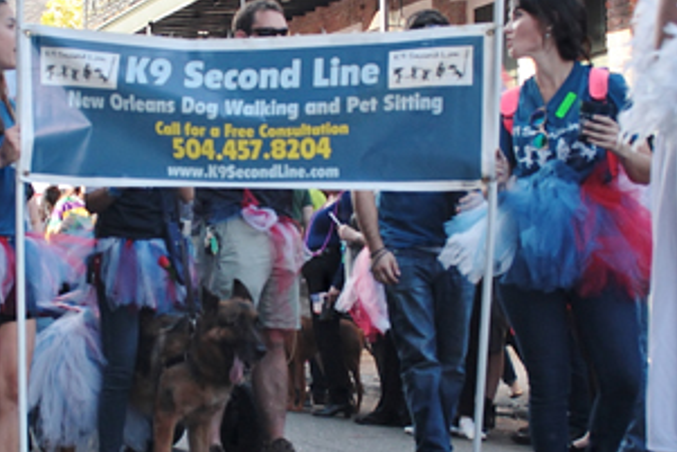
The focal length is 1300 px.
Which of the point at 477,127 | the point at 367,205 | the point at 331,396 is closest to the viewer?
the point at 477,127

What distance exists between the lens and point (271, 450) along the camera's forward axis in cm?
669

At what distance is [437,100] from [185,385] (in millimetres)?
1828

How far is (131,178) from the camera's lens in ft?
17.2

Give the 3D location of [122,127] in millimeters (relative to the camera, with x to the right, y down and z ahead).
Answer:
(-880, -404, 5236)

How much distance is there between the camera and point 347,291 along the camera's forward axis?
8778mm

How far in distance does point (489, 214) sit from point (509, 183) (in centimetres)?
40

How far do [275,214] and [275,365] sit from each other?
79cm

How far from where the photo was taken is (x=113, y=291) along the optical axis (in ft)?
19.4

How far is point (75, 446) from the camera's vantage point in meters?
6.14

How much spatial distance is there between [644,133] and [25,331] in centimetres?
273

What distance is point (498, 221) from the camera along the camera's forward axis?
213 inches

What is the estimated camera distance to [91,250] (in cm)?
606

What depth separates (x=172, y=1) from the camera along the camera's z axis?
20.9 meters

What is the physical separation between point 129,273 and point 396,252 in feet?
4.56

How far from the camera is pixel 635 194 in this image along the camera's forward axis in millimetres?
5424

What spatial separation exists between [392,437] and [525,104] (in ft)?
12.1

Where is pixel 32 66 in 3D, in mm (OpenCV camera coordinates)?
(-1208, -631, 5047)

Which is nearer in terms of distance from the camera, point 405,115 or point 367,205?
point 405,115

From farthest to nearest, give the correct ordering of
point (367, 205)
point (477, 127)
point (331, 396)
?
1. point (331, 396)
2. point (367, 205)
3. point (477, 127)

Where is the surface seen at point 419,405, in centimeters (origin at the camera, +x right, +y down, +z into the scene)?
(39, 88, 639)

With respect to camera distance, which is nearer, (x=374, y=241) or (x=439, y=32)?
(x=439, y=32)
